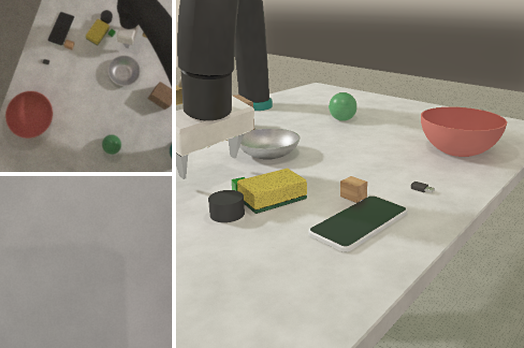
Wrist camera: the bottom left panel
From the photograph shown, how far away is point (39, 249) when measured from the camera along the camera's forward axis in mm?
118

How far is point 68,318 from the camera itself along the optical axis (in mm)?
124

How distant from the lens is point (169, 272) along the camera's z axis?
134mm

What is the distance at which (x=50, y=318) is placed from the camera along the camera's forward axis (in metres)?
0.122

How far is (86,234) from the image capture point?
0.404 ft

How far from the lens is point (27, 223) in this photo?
0.116 meters

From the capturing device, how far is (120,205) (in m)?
0.126

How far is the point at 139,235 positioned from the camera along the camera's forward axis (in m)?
0.129
